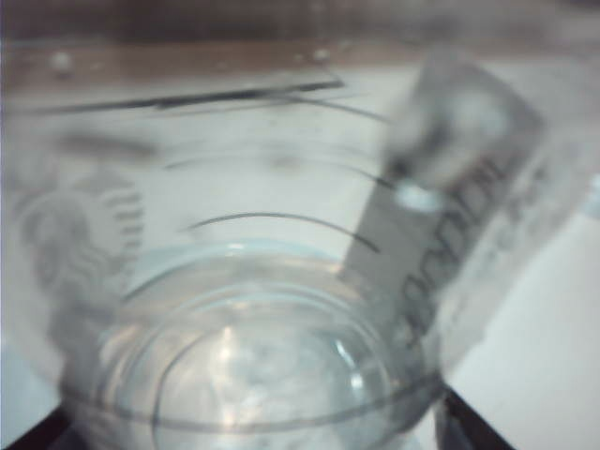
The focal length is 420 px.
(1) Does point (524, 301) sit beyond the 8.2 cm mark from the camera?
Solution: Yes
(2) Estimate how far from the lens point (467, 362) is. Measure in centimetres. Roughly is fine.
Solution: 14 cm
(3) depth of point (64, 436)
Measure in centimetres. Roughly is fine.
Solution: 8 cm
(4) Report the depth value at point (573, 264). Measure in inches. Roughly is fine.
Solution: 7 in
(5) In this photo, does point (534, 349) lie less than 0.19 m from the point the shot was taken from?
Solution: Yes
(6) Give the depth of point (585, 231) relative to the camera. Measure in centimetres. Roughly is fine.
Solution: 20 cm
